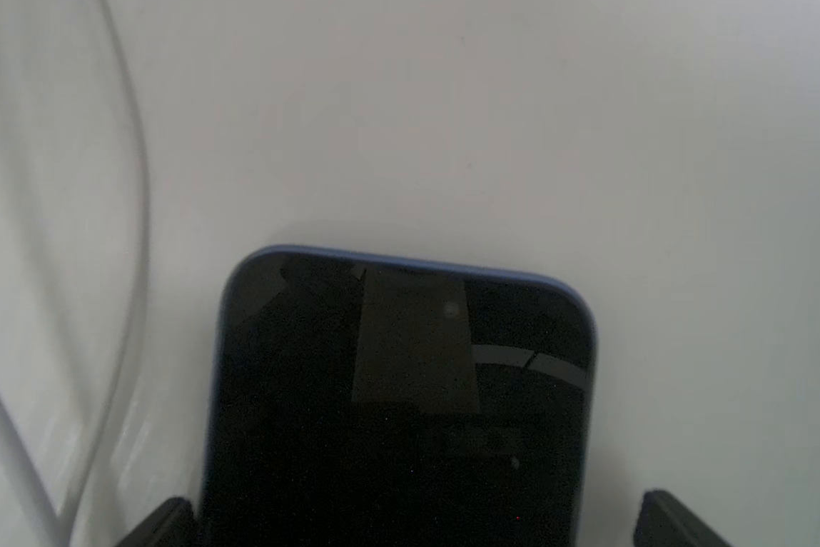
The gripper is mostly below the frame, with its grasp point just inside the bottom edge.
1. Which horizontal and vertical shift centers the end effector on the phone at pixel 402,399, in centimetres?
0.3 to the left and 2.2 up
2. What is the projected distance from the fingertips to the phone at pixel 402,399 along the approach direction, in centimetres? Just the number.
0.8
